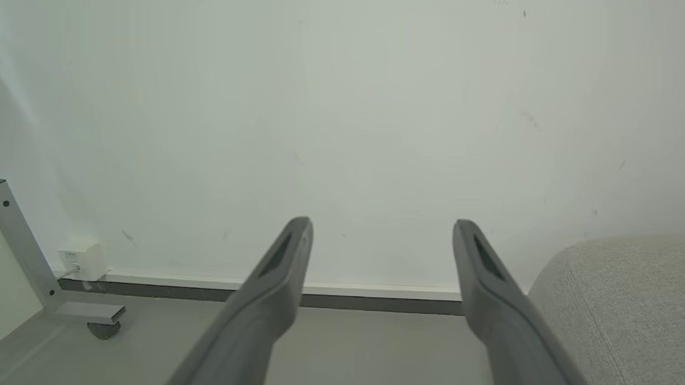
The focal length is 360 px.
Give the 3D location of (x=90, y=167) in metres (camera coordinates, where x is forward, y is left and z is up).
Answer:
(0.869, 0.562, 0.056)

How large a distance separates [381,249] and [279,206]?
23.2cm

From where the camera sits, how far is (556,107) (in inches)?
21.72

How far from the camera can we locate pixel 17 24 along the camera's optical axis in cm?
77.2

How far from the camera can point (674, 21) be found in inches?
18.05

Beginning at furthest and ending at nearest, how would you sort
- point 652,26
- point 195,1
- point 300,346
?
point 300,346, point 195,1, point 652,26

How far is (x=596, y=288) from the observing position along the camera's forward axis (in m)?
0.330

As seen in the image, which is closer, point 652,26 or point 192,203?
point 652,26

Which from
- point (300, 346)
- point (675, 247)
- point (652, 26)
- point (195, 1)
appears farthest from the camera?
point (300, 346)

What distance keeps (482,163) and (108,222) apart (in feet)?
2.863

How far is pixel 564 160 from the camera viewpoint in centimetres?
57.9

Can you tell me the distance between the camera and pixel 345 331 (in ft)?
2.564

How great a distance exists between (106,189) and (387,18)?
2.410 ft

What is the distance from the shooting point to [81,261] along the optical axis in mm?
938

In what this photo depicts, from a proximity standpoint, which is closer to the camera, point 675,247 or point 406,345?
point 675,247

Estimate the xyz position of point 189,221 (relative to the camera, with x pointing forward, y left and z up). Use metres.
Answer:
(0.856, 0.345, -0.067)

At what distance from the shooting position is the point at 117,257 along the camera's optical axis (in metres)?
0.968

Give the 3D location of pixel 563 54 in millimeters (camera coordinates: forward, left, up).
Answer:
(520, -338, 214)

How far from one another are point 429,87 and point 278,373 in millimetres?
609

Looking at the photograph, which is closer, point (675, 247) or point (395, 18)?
point (675, 247)

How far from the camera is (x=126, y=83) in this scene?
0.756m

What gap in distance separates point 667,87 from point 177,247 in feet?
3.355

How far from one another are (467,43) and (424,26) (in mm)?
74
